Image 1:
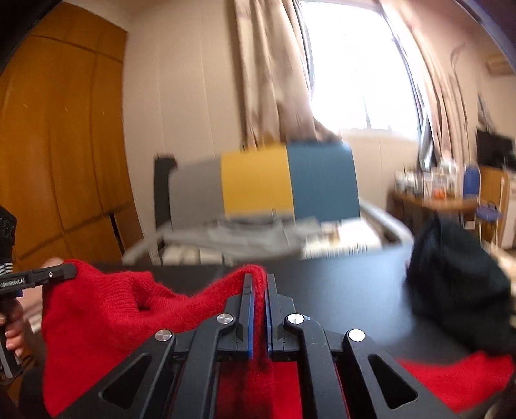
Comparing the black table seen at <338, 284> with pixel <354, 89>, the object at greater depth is pixel <354, 89>.
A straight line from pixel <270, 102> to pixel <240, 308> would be 120.2 cm long.
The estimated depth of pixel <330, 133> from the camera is 98.9 cm.
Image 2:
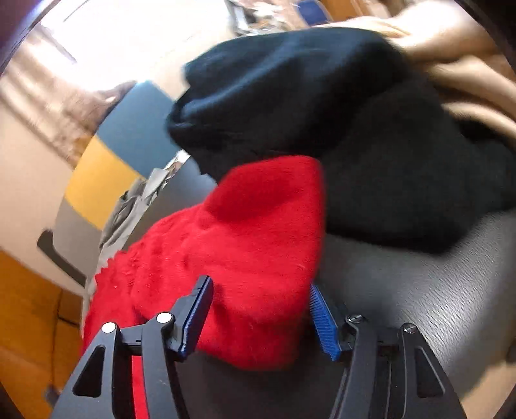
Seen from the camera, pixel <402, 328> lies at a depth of 5.4 cm.
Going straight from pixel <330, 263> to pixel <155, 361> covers 11.5 cm.
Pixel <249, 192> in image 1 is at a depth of 108.6 cm.
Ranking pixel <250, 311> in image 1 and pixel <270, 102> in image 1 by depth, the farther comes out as pixel <270, 102> in image 1.
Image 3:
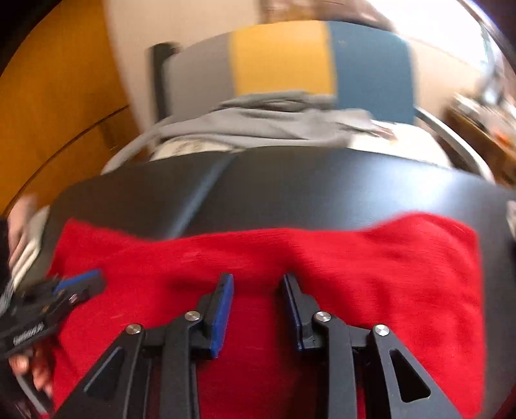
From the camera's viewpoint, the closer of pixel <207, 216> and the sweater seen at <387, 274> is the sweater seen at <387, 274>.
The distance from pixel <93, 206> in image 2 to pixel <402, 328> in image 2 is 116.1 cm.
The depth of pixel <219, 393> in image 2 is 11.6 cm.
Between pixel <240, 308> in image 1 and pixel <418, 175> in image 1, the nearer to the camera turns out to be pixel <240, 308> in image 1.
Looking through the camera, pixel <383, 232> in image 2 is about 10.4 cm away.
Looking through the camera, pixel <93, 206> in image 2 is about 76.4 cm away.
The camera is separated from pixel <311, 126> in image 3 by 53.4 cm.
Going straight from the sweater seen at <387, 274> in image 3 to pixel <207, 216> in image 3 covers 18.4 cm.
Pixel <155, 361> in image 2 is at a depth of 4.4 cm.
